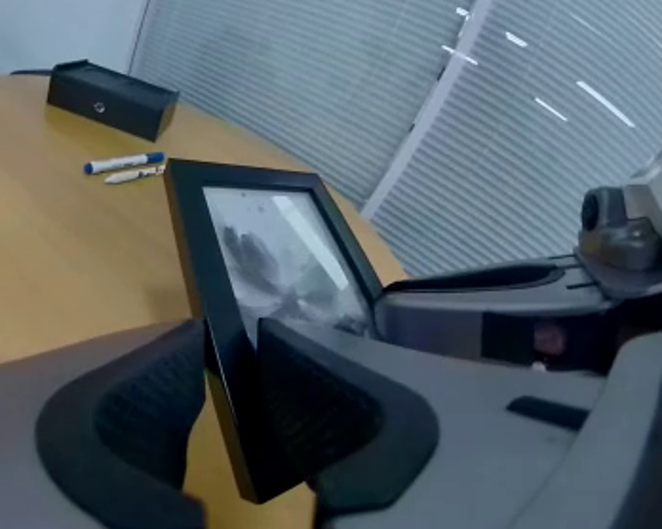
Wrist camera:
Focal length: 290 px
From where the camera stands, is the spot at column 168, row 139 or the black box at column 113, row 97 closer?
It's the black box at column 113, row 97.

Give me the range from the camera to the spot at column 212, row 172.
Close to 13.2cm.

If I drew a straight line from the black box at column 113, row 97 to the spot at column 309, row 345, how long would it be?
Straight line: 57.8cm.

